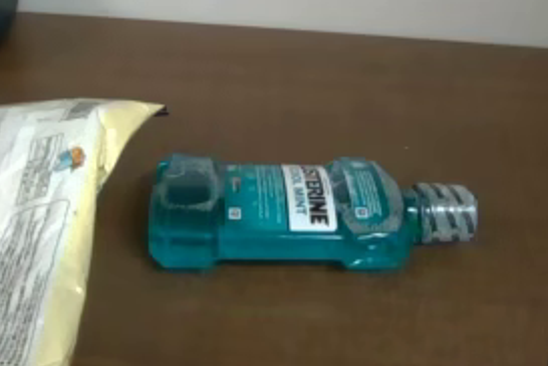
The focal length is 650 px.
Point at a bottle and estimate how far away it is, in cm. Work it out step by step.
Pixel: (229, 212)
Opposite edges: (149, 212), (476, 212)
Size in the image = 476 - 149 = 327 px
True size ≈ 17.5 cm
Distance from the camera = focal length * true size / size in the image = 650 * 17.5 / 327 = 34.8 cm
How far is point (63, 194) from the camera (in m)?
0.328
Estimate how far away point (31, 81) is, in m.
0.513
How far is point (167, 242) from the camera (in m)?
0.329
